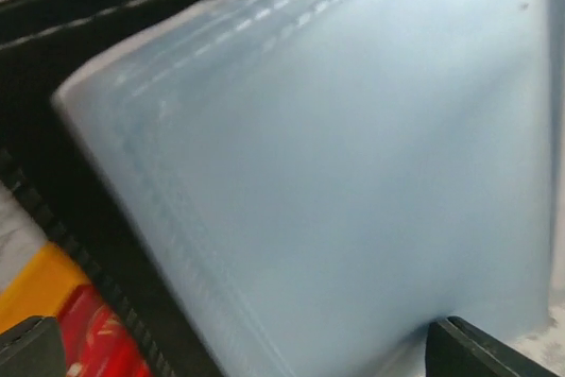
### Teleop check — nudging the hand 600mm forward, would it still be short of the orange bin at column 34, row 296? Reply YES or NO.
NO

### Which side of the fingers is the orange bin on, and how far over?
left by 194mm

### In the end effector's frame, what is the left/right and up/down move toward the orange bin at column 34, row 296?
left by 194mm, then down by 209mm

